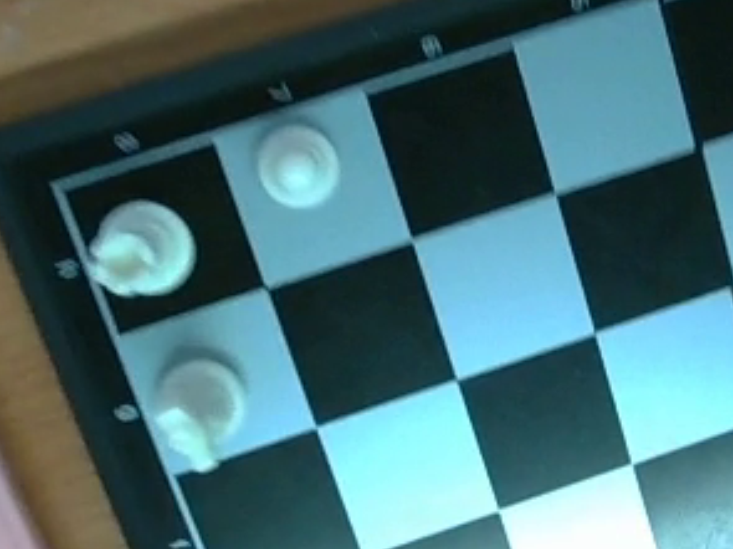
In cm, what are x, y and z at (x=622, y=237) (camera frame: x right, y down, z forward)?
(5.5, -0.8, 20.4)

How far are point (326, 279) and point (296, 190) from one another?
0.020 metres

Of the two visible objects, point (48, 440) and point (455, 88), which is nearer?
point (455, 88)

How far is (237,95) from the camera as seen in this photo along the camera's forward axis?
19.6cm

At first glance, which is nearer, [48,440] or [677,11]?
[677,11]

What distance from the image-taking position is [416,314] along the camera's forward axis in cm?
20.4

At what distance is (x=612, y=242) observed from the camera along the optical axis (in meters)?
0.204

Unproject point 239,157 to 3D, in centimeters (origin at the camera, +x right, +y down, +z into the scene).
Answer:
(-2.5, -2.3, 19.8)

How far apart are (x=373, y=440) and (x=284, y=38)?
85 millimetres

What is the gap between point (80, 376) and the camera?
8.00 inches

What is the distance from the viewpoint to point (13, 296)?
8.52 inches

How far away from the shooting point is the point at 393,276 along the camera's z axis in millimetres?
203

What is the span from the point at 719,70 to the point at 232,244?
10.7 cm

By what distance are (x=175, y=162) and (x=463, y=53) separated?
6.1 centimetres

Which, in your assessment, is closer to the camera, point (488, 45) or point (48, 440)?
point (488, 45)

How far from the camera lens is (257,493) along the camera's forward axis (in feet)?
0.684

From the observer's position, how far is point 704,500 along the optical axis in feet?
0.699

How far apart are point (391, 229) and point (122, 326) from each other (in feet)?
0.190

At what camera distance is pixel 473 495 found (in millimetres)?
211

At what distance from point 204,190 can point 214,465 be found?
58 millimetres

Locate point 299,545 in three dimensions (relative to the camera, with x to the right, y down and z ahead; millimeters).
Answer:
(-14, 59, 211)
